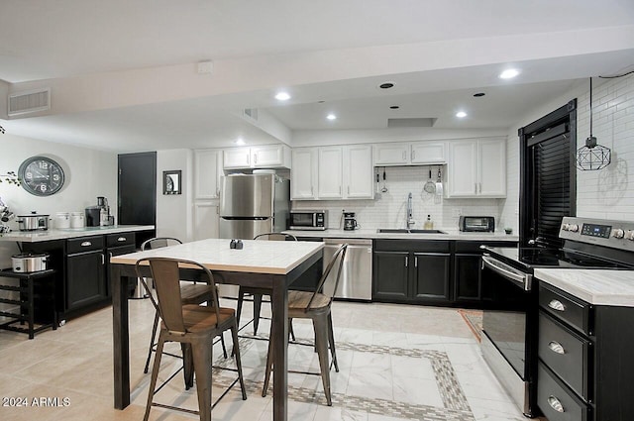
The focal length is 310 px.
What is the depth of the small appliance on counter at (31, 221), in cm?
359.8
